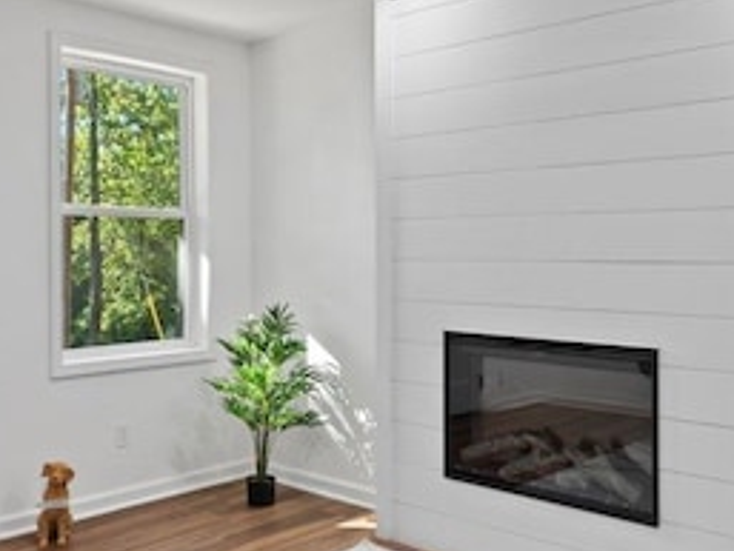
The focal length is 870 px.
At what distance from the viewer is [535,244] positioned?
3469 millimetres

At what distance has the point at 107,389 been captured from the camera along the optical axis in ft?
13.7

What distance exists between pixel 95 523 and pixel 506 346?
2085mm

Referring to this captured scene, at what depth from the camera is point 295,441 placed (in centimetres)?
475

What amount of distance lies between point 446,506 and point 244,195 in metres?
2.13

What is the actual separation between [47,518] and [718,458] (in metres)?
2.67

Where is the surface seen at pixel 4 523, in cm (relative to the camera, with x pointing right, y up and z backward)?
(-164, -112, -371)

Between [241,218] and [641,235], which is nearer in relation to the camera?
[641,235]

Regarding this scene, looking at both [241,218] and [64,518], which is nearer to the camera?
[64,518]

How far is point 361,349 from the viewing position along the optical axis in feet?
14.6

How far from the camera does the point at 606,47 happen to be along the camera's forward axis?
330cm

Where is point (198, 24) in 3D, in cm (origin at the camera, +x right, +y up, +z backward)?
(-89, 130, -449)

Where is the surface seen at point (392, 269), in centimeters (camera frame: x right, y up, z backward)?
(10, 2, -390)

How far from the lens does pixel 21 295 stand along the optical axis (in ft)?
12.5

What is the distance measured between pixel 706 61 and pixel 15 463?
3.22 meters

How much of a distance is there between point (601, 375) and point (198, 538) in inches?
73.4

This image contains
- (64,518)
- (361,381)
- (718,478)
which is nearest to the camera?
(718,478)

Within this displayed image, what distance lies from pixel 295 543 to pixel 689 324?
186 centimetres

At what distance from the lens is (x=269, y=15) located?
174 inches

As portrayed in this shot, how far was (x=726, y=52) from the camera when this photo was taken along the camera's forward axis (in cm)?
305

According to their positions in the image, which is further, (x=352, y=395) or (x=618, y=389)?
(x=352, y=395)

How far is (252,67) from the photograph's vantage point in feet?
16.2

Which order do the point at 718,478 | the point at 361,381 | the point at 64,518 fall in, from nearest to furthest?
1. the point at 718,478
2. the point at 64,518
3. the point at 361,381
